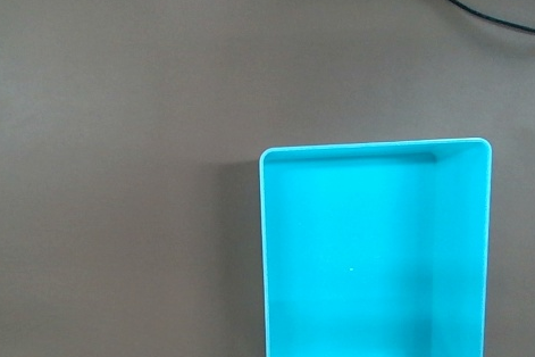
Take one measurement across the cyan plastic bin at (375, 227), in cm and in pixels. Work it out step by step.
True size ≈ 25.5 cm
Opposite edges: (265, 288), (485, 280)
Size in the image = √((485 − 265)² + (288 − 280)²) = 220 px
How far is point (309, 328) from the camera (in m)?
0.593
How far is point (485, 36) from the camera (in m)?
0.537
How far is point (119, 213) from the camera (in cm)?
57.5
